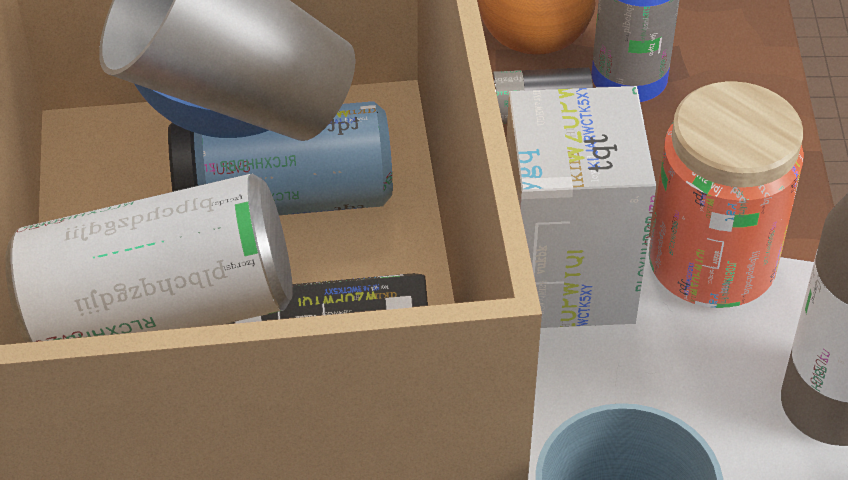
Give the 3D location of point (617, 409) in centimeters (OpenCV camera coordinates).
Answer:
(9.2, 8.1, 84.3)

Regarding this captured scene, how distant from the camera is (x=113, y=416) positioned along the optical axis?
758mm

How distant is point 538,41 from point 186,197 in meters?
0.378

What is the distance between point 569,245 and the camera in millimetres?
959

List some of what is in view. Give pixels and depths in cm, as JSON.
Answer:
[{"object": "box", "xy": [583, 200], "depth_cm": 93.2}]

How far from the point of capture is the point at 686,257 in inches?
39.13

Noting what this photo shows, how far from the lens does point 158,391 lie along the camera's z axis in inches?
29.47

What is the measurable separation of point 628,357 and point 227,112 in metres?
0.267

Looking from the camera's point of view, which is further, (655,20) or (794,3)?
(794,3)

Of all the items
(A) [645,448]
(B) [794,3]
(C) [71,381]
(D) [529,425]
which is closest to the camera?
(C) [71,381]

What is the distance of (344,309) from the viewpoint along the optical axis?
0.906 meters

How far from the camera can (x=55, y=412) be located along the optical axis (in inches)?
29.57

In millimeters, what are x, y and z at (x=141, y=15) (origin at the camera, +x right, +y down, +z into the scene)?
(-150, -119, 937)

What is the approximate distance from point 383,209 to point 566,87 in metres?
0.141

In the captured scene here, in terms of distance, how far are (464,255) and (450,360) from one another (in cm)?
19.0

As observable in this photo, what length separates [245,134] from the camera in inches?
39.03

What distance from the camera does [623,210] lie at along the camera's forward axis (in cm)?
94.0

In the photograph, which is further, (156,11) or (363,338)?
(156,11)
